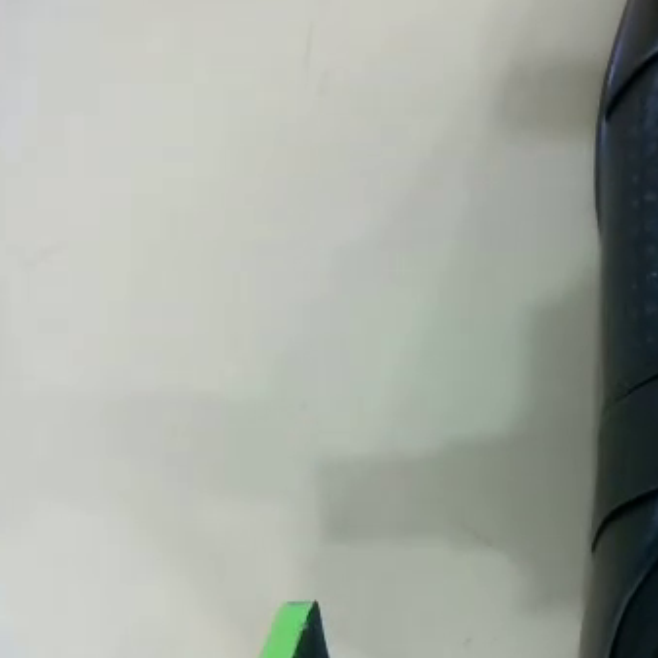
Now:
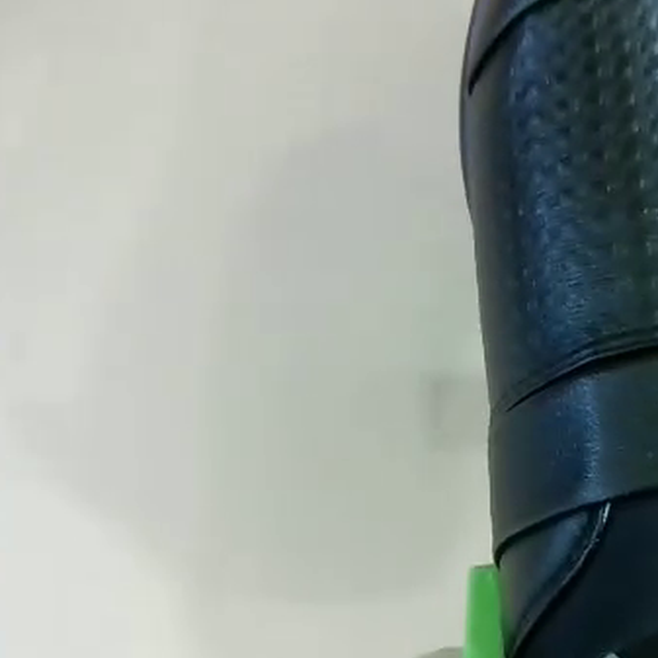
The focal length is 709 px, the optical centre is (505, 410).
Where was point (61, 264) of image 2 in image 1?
out of view
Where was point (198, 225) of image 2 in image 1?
[19, 570]
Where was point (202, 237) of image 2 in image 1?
[24, 582]
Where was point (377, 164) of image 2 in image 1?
[182, 563]
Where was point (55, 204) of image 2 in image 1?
out of view
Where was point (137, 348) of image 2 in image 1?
out of view
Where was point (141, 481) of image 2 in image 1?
out of view
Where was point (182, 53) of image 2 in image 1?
out of view
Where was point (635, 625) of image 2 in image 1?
on the gripper
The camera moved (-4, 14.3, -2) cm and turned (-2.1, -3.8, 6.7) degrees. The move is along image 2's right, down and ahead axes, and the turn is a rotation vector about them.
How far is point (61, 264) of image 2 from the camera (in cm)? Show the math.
In image 1: out of view, so can't triangulate
Estimated depth ≈ 25.4 cm
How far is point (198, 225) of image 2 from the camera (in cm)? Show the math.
In image 1: (19, 570)
Lens distortion: too large to triangulate
Estimated depth ≈ 25.0 cm
